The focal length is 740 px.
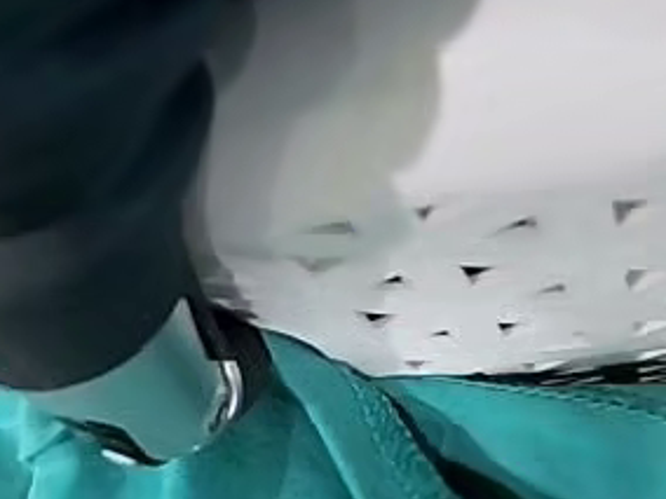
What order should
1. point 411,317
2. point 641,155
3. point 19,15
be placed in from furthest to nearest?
point 411,317, point 641,155, point 19,15

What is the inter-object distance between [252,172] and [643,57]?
0.040m

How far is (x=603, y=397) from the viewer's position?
0.130m

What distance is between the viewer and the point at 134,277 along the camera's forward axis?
0.077 metres

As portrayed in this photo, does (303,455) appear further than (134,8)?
Yes

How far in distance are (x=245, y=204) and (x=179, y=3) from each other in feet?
0.082

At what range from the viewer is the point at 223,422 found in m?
0.107

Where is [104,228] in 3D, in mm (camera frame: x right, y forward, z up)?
(-22, 70, 2)

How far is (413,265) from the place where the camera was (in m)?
0.092

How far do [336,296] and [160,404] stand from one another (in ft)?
0.091

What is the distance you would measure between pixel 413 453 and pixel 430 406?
1.6 centimetres

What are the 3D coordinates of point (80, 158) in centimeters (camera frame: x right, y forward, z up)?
(-2.1, 6.3, 0.8)

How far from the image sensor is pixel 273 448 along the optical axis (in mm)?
111

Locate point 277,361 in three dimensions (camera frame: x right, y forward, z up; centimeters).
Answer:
(-0.8, 10.9, -1.7)

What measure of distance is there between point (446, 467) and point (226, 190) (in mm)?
65

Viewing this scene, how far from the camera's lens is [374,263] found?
9.0 centimetres

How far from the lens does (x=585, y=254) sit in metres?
0.096

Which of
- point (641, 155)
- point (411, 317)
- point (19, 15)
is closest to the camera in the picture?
point (19, 15)

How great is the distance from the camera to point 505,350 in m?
0.120

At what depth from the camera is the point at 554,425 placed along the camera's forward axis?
12.6 centimetres

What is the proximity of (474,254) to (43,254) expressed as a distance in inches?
1.97

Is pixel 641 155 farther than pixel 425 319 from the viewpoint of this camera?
No
